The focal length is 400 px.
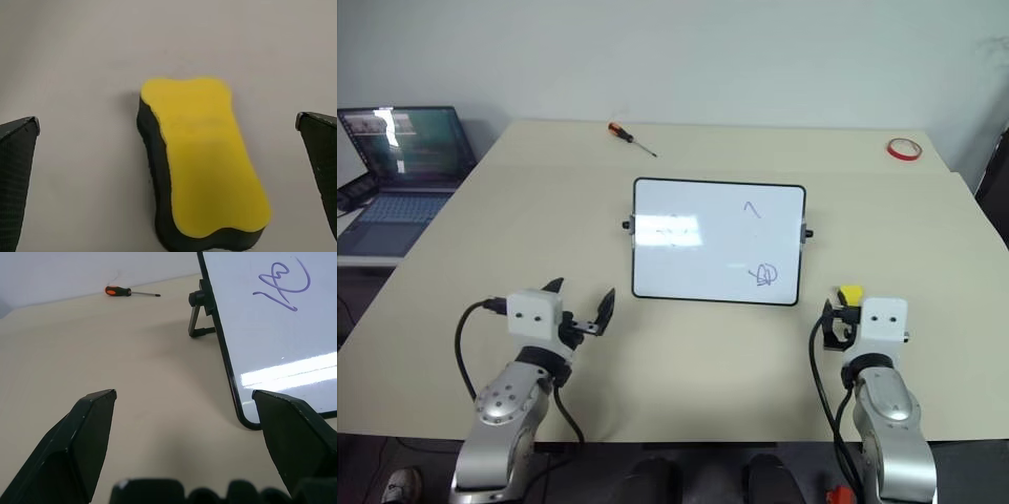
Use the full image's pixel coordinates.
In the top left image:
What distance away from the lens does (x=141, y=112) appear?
171mm

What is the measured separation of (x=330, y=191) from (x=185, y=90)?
0.290 ft

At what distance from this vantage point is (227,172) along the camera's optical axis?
14.9 cm

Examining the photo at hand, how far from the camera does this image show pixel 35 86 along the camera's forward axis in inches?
7.39

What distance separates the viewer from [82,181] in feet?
0.543

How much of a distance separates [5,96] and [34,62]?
26mm

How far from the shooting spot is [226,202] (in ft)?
0.464

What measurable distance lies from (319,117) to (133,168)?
3.70 inches

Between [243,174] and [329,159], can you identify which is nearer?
[329,159]

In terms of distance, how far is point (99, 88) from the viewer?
7.77 inches

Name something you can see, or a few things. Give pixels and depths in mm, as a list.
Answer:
- eraser [201,164]: 149 mm

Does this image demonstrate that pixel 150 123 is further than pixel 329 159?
Yes

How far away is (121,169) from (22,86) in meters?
0.063

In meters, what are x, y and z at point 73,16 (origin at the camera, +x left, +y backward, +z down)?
(0.055, -0.224, -0.063)

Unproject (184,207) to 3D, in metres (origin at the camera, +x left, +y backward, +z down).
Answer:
(-0.005, -0.137, 0.027)

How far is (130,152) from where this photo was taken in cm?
17.9

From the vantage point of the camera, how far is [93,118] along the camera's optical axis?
0.611 feet
